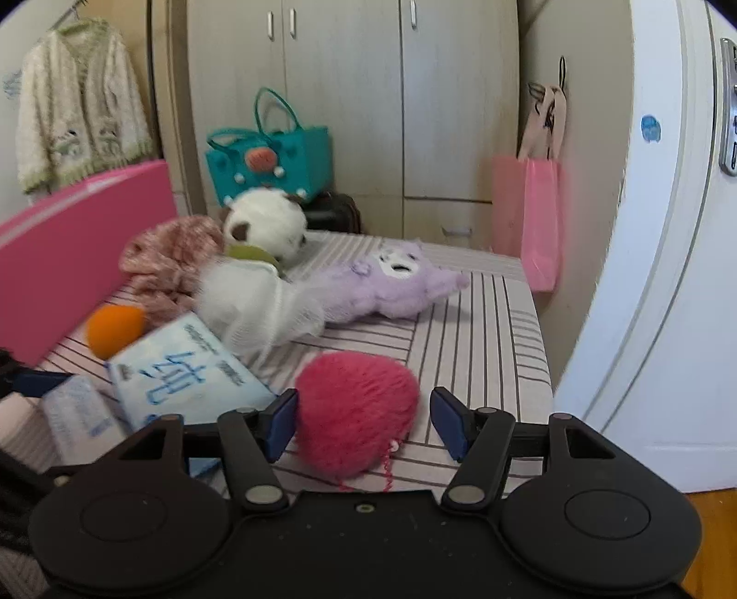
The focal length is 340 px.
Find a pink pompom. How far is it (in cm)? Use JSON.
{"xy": [357, 400], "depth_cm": 12.6}
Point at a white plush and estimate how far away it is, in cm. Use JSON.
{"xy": [277, 223], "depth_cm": 29.2}
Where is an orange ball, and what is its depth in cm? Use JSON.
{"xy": [114, 327], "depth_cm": 19.5}
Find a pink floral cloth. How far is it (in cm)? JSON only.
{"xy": [162, 261], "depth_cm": 22.7}
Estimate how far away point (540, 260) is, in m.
0.593
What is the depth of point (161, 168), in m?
0.328
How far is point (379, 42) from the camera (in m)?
0.754
